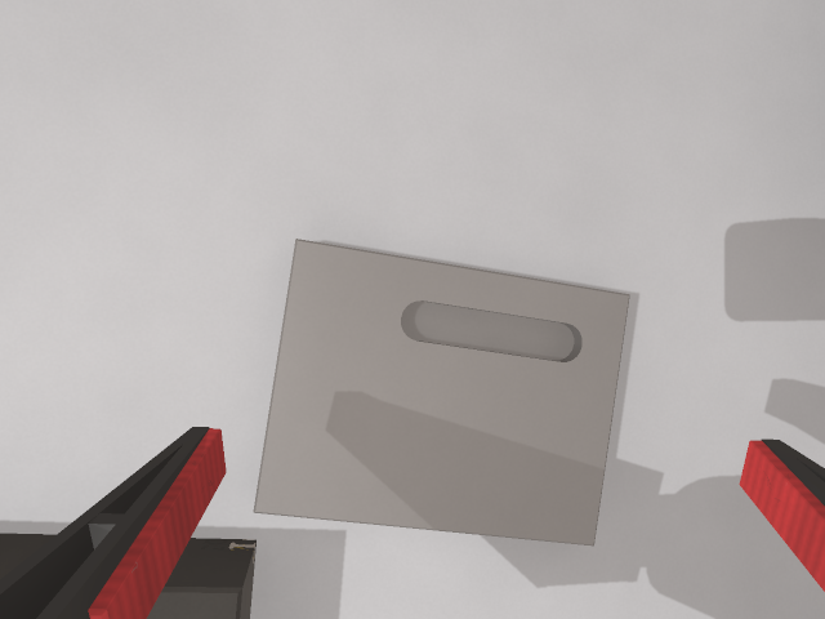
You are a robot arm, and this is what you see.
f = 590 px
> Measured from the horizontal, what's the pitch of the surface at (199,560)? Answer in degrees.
90°
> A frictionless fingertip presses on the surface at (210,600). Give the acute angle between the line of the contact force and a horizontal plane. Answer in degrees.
90°
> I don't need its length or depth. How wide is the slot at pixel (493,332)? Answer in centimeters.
1.0 cm
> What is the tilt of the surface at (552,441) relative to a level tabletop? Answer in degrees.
0°
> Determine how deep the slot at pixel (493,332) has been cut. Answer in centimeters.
0.5 cm
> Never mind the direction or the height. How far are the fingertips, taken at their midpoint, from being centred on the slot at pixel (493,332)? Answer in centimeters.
2.5 cm
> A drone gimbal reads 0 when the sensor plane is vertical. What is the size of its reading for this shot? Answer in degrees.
81°
